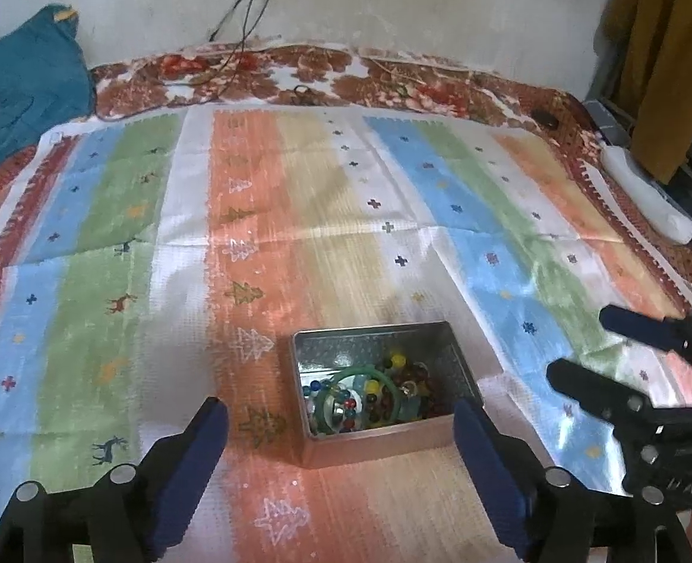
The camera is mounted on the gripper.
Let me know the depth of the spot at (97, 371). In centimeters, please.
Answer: 27.7 cm
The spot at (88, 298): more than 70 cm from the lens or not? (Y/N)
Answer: N
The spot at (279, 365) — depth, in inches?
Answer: 12.8 in
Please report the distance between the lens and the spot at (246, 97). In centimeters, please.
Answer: 72.3 cm
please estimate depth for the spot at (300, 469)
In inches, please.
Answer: 10.3 in
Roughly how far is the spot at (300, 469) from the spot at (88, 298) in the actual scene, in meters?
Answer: 0.290 m
